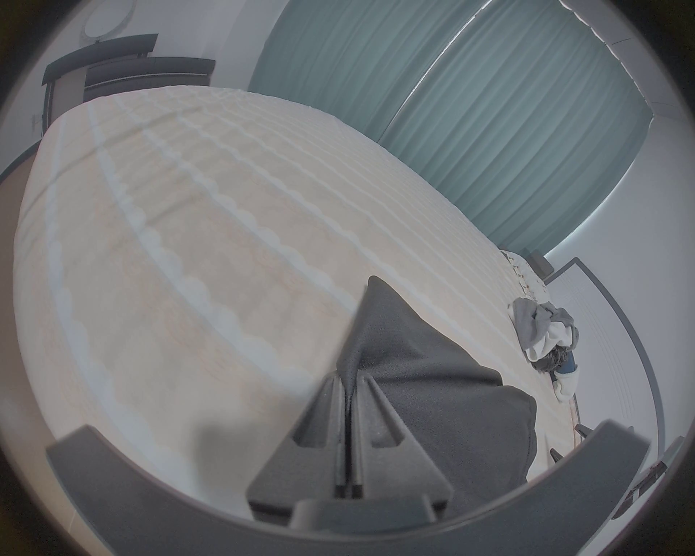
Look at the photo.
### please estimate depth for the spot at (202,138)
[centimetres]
about 18.7 centimetres

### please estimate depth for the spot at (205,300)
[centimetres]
about 9.8 centimetres

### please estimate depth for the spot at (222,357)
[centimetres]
about 8.6 centimetres

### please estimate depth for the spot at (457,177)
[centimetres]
about 121.1 centimetres

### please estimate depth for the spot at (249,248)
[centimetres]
about 13.7 centimetres

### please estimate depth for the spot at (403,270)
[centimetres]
about 22.8 centimetres

